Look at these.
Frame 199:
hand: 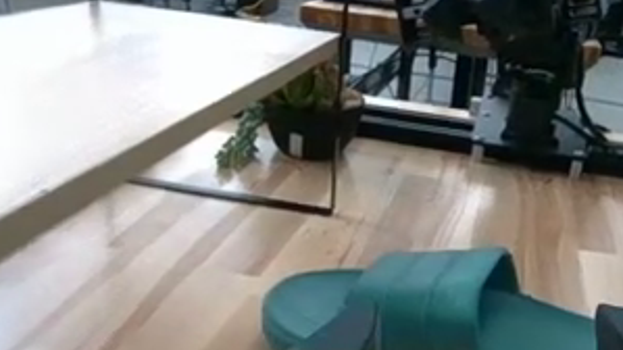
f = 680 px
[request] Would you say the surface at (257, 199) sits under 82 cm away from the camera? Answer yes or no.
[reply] Yes
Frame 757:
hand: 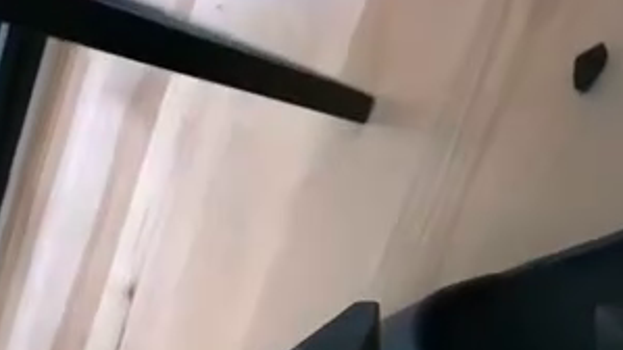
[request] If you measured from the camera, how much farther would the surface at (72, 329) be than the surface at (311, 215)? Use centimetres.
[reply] 8.6 cm
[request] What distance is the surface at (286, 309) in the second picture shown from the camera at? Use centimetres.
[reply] 28.2 cm
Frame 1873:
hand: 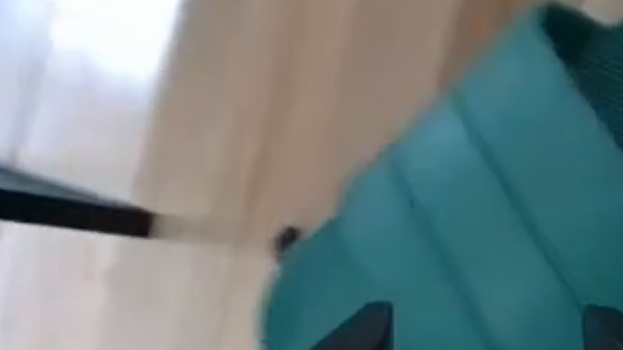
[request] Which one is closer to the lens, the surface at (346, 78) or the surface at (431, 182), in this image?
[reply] The surface at (431, 182)
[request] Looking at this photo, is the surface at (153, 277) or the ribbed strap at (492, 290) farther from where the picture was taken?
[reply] The surface at (153, 277)
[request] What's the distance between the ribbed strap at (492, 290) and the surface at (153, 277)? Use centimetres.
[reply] 20.0 cm
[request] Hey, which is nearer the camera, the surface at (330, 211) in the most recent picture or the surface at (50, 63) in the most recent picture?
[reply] The surface at (330, 211) in the most recent picture
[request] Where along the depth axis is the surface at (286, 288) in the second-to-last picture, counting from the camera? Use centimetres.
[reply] 28.2 cm
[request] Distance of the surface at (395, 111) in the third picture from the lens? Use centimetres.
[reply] 24.1 cm
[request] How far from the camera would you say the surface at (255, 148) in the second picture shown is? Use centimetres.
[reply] 29.7 cm
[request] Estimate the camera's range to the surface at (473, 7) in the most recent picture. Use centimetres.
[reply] 22.9 cm
